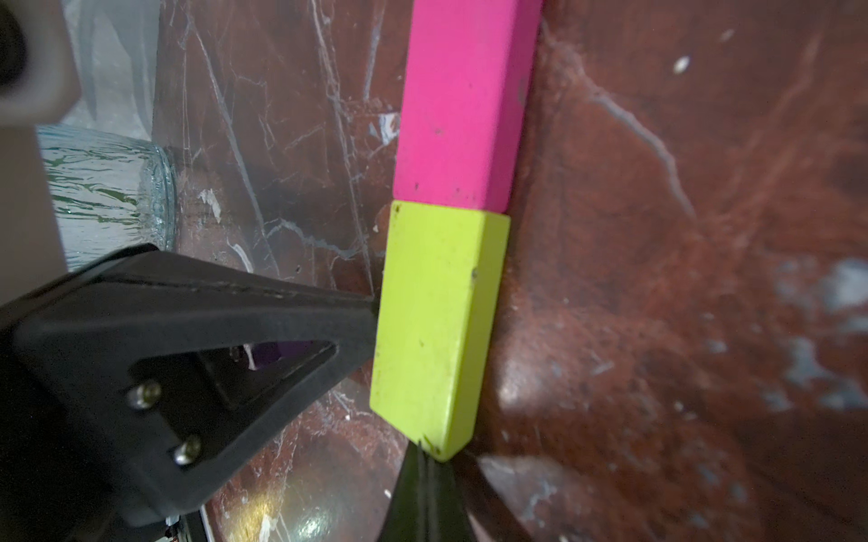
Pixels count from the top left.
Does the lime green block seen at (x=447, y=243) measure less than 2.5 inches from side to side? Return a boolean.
true
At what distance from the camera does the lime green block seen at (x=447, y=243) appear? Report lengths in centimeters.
7.3 centimeters
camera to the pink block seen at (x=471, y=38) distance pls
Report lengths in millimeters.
67 millimeters
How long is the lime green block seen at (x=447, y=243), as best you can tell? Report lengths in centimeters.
5.8 centimeters
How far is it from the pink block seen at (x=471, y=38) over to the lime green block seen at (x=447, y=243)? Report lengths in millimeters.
42 millimeters
